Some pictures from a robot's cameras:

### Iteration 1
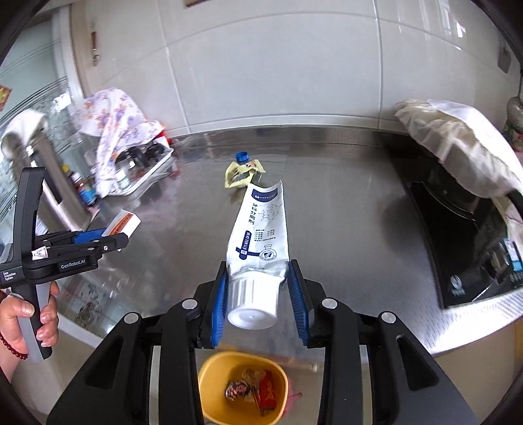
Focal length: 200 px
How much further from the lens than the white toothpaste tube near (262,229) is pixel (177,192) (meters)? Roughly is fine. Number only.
0.30
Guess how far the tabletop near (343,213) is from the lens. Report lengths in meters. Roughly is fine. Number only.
0.32

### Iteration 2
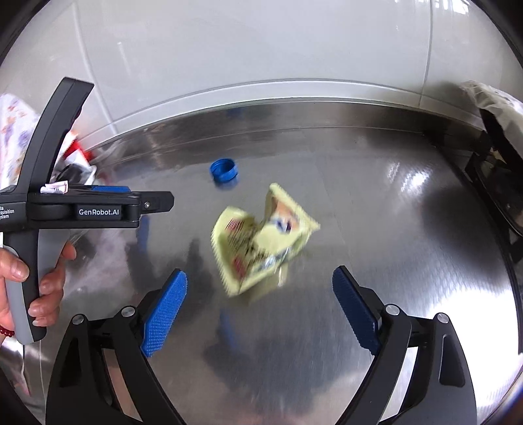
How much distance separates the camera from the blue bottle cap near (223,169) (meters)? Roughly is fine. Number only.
0.24
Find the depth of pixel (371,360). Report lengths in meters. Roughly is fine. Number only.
0.10

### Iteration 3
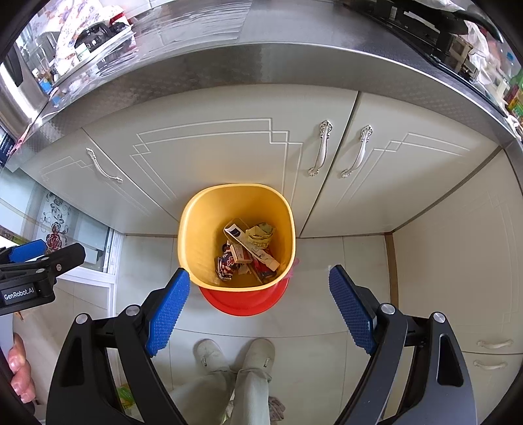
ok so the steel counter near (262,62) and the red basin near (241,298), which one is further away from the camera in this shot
red basin
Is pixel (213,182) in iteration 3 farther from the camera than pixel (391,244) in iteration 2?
Yep
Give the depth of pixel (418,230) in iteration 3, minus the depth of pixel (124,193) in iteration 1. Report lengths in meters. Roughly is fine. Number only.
0.11
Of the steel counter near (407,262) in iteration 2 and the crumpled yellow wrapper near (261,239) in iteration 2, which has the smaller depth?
crumpled yellow wrapper
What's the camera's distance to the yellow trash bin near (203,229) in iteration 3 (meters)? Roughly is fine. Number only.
0.47
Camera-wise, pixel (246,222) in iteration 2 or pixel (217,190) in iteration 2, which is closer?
pixel (246,222) in iteration 2
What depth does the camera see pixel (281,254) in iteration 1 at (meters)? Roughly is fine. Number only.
0.13
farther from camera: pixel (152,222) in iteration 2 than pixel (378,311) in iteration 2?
Yep
